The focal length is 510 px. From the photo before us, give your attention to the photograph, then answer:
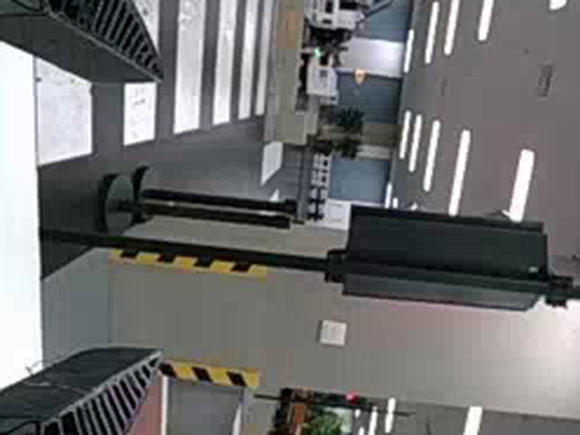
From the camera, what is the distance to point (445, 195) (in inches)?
272.75

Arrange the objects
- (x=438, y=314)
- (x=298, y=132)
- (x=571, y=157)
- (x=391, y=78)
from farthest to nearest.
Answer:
(x=391, y=78) > (x=298, y=132) > (x=571, y=157) > (x=438, y=314)

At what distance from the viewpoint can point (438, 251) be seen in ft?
5.562

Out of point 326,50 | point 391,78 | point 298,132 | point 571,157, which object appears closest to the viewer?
point 571,157

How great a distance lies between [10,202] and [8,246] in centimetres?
5.1

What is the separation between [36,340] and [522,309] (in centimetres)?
159.4

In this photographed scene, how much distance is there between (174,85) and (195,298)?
135.6cm

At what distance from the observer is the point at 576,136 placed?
3171mm

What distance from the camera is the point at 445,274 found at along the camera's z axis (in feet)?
5.379

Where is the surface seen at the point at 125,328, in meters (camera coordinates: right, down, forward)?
(-0.820, 0.559, 2.644)

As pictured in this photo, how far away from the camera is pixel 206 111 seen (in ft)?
12.846

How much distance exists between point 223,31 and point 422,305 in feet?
9.045

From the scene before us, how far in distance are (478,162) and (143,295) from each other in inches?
161.92

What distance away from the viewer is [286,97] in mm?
6731

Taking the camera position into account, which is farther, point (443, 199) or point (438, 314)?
point (443, 199)

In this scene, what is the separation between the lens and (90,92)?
2.180 metres

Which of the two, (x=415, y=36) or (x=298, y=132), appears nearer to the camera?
(x=298, y=132)

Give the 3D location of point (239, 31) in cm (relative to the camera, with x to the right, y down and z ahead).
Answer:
(-43.6, -165.8, 455.2)

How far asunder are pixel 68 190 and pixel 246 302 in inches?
37.25

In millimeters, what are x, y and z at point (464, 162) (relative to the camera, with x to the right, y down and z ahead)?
(2152, -681, 6056)

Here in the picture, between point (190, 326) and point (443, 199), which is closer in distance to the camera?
point (190, 326)

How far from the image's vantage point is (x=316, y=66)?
851.0 centimetres

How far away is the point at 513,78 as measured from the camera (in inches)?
178.47
